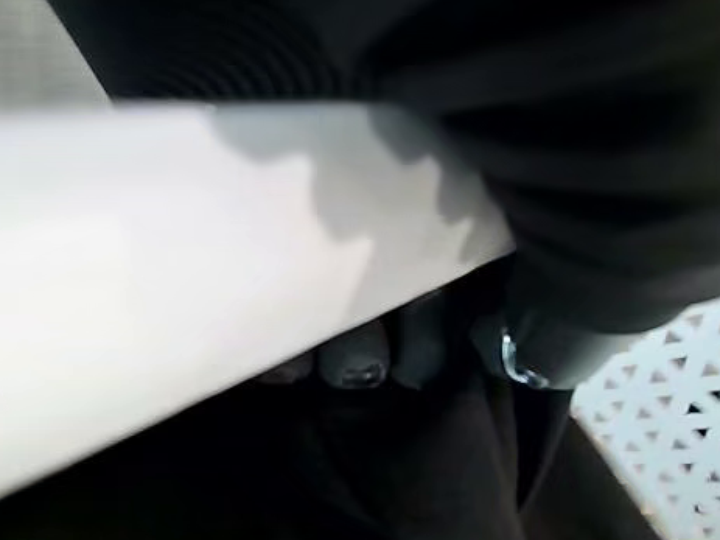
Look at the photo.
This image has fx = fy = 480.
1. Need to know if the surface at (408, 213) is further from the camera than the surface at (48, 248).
yes
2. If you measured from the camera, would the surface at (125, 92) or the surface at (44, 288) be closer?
the surface at (44, 288)
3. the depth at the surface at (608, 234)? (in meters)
0.073 m
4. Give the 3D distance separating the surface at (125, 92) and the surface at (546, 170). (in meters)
0.067 m
